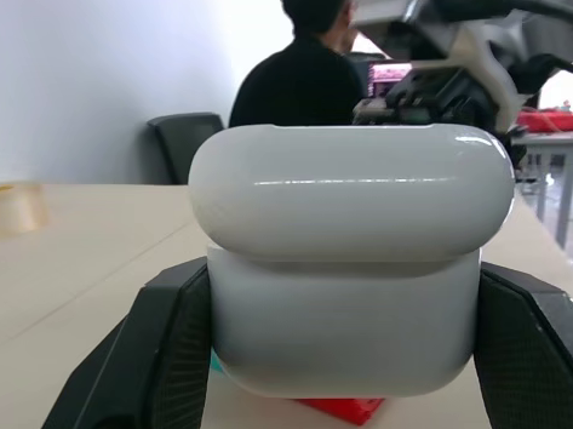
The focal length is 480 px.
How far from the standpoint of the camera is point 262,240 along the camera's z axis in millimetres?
80

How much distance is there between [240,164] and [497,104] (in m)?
0.23

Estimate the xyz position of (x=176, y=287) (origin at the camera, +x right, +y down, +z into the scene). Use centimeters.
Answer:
(-1.8, 1.2, 7.8)

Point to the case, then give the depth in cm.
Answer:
[347,266], 8.3 cm

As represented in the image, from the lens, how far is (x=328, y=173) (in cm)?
7.7

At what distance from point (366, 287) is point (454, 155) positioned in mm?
27

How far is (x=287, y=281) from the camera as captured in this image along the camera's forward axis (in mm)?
84

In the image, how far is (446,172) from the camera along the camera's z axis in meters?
0.08

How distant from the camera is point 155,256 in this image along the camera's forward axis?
0.55 meters

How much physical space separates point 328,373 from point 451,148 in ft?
0.15

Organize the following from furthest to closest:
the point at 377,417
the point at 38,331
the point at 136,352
the point at 38,331 → the point at 377,417 → the point at 136,352

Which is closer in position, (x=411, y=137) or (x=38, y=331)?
(x=411, y=137)

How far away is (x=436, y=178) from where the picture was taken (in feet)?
0.25

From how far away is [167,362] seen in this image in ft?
0.21

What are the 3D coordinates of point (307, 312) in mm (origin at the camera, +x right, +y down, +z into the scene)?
(4, 17, 83)

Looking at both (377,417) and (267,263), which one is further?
(377,417)

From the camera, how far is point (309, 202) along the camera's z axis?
7.7 centimetres

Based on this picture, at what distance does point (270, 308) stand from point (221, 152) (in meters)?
0.03

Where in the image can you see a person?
(309,68)
